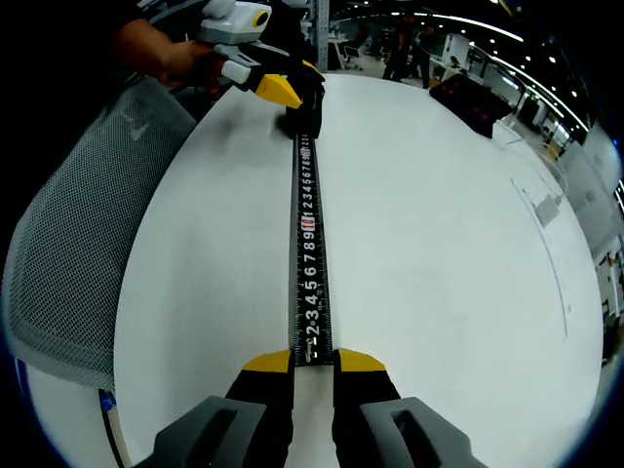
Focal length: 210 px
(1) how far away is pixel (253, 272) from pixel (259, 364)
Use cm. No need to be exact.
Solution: 8 centimetres
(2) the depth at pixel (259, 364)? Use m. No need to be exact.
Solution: 0.08 metres
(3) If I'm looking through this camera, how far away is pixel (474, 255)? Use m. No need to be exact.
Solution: 0.16 metres
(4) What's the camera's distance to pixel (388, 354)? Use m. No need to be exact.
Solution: 0.12 metres
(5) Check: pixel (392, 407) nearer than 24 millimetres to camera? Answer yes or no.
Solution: no
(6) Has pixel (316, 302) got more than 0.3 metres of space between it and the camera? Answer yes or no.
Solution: no
